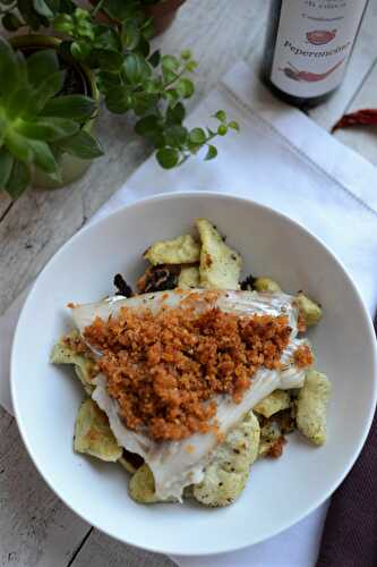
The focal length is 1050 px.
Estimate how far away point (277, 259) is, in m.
0.698
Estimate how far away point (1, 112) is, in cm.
60.0
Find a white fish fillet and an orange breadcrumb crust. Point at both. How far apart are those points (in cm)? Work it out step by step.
White fish fillet: at (229, 414), depth ~ 62.5 cm
Orange breadcrumb crust: at (181, 363), depth ~ 62.0 cm
Difference in the image plane ~ 4.2 cm
Depth difference = 62.5 - 62.0 = 0.5 cm
Distance = sqrt(difference in the image plane**2 + depth difference**2) = sqrt(4.2**2 + 0.5**2) = 4.2 cm
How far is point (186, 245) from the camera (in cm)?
69.2
